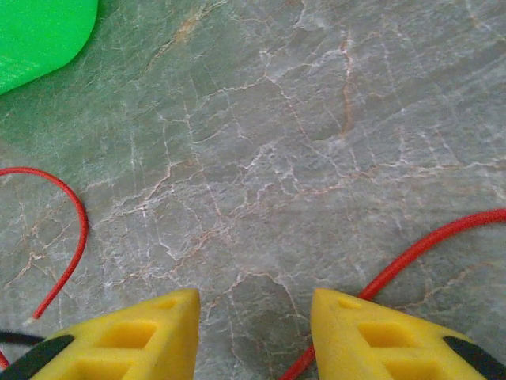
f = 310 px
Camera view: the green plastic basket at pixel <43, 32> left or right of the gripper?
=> left
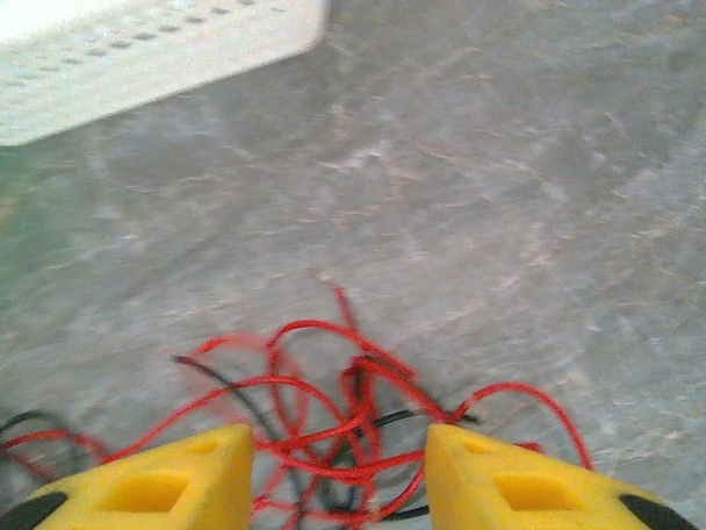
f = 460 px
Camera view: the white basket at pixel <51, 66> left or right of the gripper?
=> left
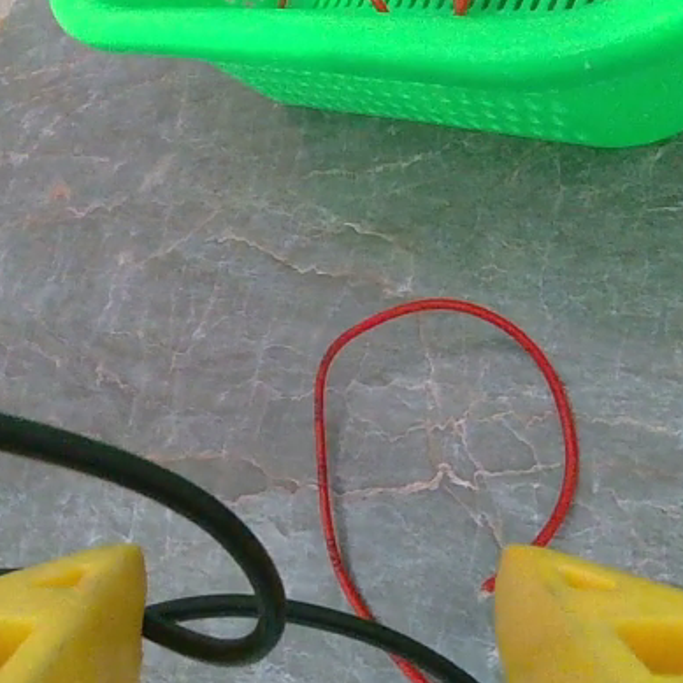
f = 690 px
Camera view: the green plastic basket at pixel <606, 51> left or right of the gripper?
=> right
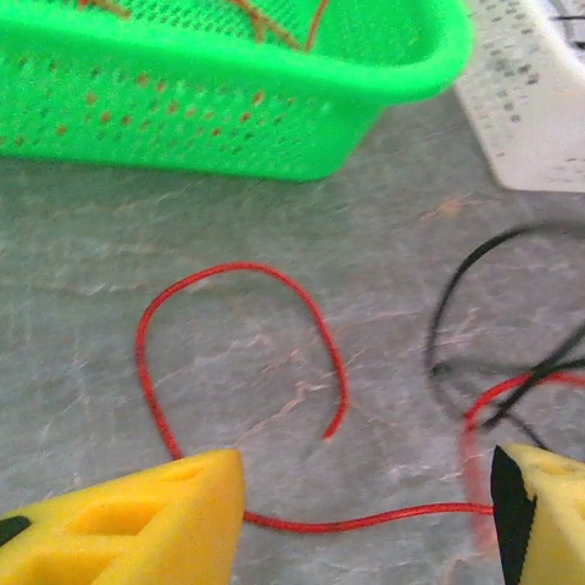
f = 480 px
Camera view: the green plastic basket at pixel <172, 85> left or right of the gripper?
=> left
